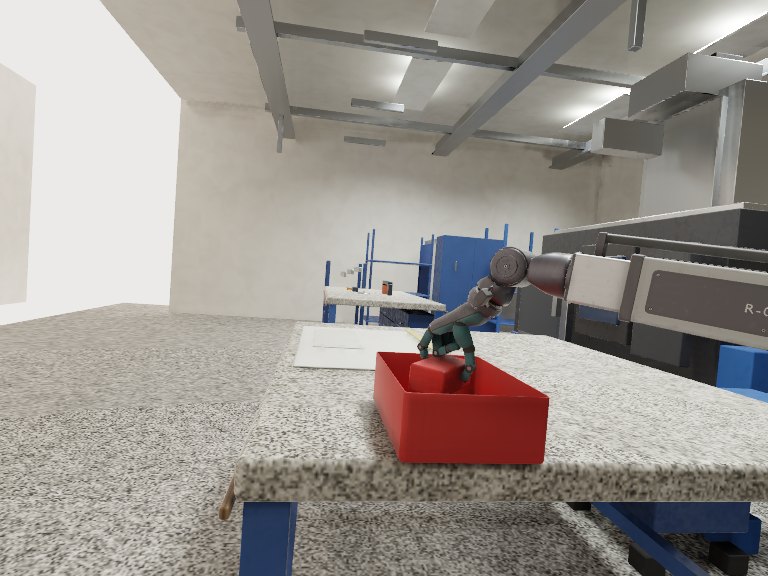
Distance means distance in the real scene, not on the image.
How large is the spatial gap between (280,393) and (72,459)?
2.153 metres

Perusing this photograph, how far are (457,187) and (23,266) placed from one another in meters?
8.834

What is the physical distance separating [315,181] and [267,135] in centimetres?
130.3

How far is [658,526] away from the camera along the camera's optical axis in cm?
179.3

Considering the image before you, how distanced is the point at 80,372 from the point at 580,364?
14.284 feet

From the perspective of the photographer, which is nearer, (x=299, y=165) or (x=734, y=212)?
(x=734, y=212)

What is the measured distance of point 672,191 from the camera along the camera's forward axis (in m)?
4.573

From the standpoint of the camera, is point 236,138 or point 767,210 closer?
point 767,210

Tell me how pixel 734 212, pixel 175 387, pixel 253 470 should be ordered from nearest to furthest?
pixel 253 470 < pixel 734 212 < pixel 175 387

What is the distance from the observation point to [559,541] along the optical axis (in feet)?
6.601

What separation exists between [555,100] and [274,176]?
17.734 feet

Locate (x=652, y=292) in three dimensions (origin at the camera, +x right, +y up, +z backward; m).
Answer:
(0.366, -0.006, -0.615)

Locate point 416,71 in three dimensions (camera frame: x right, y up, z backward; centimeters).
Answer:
(45.5, 302.8, -631.7)

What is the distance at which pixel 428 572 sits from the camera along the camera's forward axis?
1736 mm

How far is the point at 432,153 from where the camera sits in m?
9.297

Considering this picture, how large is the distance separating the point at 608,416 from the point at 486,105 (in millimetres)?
6250

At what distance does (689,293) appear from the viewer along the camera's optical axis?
1.936 ft

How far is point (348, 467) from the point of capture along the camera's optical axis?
689 millimetres

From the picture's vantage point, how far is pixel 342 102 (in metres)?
8.367

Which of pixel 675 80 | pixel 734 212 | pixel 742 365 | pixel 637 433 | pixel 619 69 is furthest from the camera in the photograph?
pixel 619 69

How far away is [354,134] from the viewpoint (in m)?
9.343

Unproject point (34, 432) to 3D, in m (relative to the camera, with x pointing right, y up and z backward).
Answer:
(-2.136, -0.883, -2.760)

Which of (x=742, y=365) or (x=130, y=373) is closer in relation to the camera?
(x=742, y=365)
